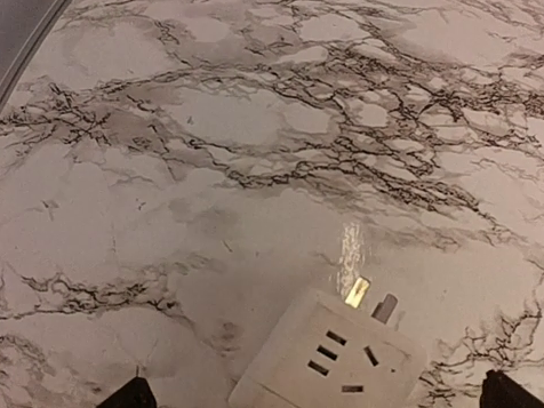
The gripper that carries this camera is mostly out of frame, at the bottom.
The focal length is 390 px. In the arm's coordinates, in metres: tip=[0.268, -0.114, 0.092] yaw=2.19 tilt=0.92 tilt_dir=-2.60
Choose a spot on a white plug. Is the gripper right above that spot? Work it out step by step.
White plug: pixel (326, 388)
Spot straight below the gripper: (309, 400)
Gap right in the picture ≈ 0.007 m
Gap up in the picture ≈ 0.004 m
Picture right, in the arm's axes = (cos(yaw), sin(yaw)) = (cos(2.19), sin(2.19)) = (-0.580, 0.814)
Picture up, in the arm's axes = (-sin(yaw), cos(yaw)) = (-0.814, -0.580)
Move = gap right × picture right + gap up × picture up = 0.007 × (-0.580, 0.814) + 0.004 × (-0.814, -0.580) = (-0.007, 0.003) m
Target = tip + move = (0.268, -0.114) + (-0.007, 0.003) = (0.261, -0.111) m
Length of the move = √((-0.007)² + 0.003²) = 0.008 m
Lined up (within 0.02 m)? 0.008 < 0.02, so yes
